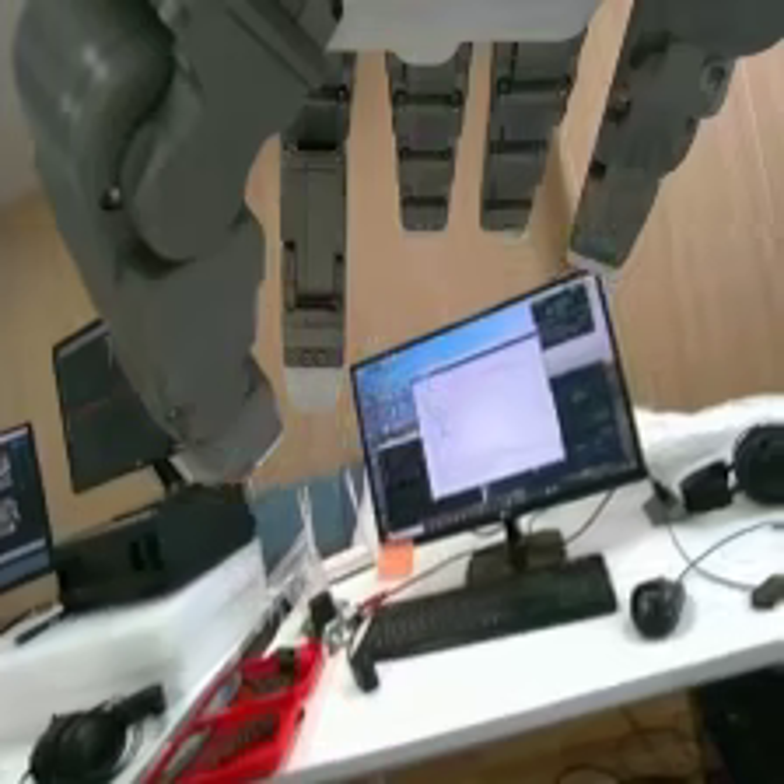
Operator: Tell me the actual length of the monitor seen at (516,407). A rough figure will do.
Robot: The estimate for the length of the monitor seen at (516,407) is 52 centimeters.
